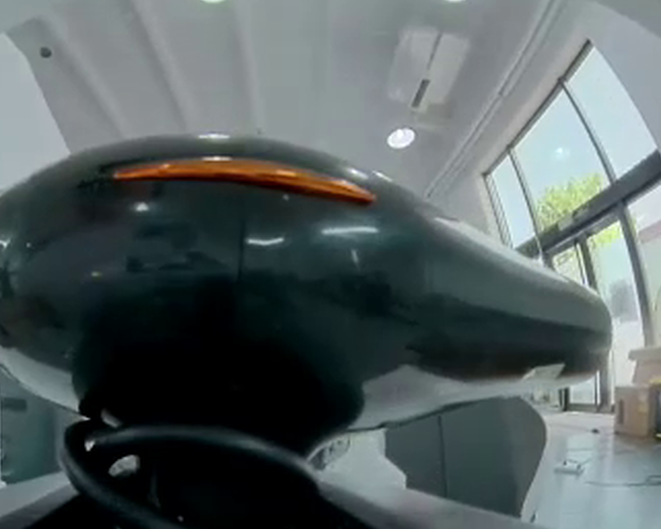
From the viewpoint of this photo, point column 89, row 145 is 4.88 metres away.
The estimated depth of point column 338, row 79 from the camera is 4.82 metres.
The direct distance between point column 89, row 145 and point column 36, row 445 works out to 6.58 metres.
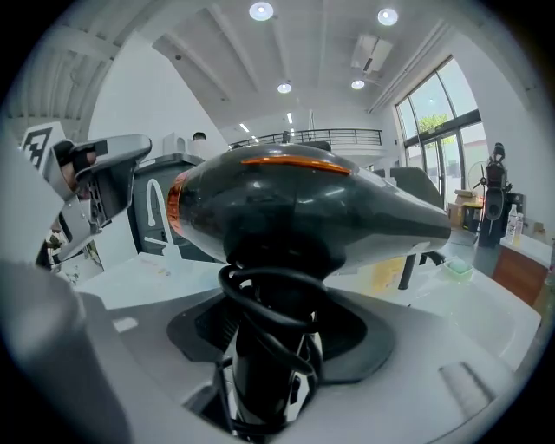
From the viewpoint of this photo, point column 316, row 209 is 0.07 metres away.
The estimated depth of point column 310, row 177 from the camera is 0.07 metres.
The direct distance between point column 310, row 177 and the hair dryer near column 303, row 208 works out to 0.02 metres.
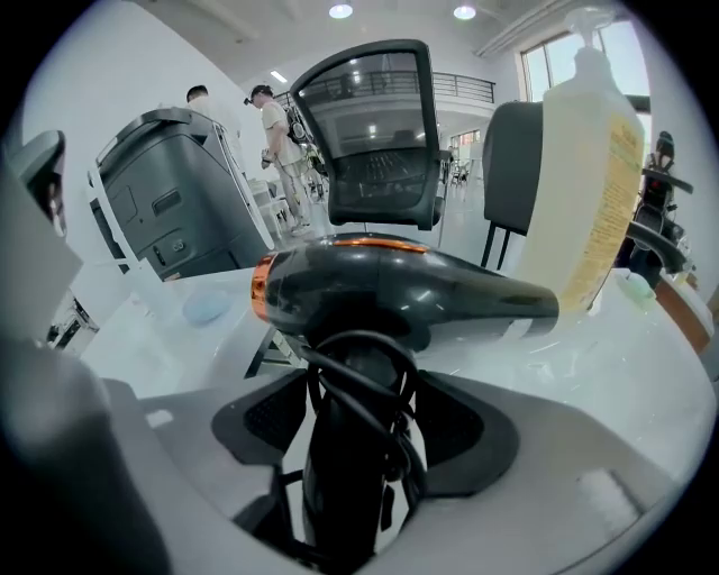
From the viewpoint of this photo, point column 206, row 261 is 0.52 metres away.
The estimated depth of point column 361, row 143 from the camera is 0.50 metres.
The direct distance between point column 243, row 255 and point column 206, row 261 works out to 0.18 metres.
